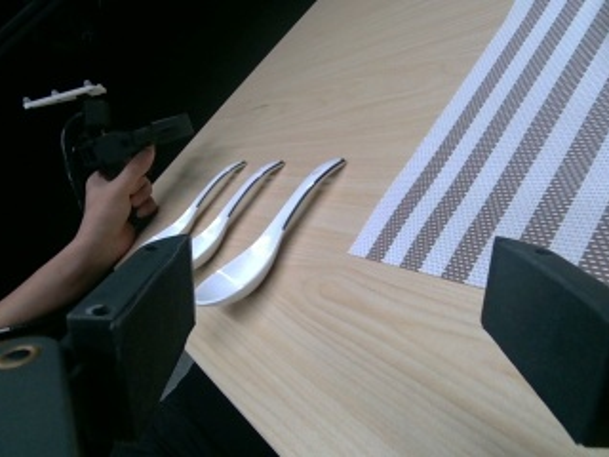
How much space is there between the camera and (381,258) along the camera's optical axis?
0.199 m

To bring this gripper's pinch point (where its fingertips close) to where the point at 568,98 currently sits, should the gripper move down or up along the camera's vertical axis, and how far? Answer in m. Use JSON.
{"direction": "up", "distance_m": 0.066}

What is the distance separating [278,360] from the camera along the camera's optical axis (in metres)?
0.198

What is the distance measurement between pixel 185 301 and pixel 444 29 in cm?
31.4

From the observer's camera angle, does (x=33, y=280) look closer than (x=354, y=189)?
No

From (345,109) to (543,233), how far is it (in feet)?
0.728

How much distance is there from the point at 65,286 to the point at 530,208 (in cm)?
44.6

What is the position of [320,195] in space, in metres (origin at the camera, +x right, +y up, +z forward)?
(0.011, 0.022, 0.276)

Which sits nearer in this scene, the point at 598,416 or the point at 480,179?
the point at 598,416

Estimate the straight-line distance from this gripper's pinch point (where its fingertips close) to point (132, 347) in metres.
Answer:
0.059

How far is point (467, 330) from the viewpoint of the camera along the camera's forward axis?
146mm

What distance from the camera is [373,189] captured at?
240 millimetres

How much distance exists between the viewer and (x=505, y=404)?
0.403 ft

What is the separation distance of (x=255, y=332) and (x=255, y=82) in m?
0.507

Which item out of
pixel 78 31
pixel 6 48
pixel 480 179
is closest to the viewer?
pixel 480 179

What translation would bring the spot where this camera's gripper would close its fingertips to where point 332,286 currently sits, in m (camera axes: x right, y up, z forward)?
(0.007, -0.023, 0.095)

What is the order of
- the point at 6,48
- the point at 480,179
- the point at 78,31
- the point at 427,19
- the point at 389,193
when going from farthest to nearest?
the point at 78,31 → the point at 6,48 → the point at 427,19 → the point at 389,193 → the point at 480,179

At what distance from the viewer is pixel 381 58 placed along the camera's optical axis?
1.201 feet

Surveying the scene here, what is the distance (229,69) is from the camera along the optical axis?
51.69 inches

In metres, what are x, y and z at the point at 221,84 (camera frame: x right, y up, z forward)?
(-0.263, 0.457, 1.309)

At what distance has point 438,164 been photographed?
0.217 meters

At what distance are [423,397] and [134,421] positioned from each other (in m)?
0.103

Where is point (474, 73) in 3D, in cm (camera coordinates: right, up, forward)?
(10.4, 9.4, 25.2)

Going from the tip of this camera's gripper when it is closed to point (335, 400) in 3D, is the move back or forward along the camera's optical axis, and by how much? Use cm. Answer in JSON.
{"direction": "forward", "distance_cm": 4.9}

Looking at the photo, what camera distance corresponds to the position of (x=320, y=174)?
274 mm

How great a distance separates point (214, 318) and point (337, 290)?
0.314ft

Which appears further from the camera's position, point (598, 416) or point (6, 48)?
point (6, 48)
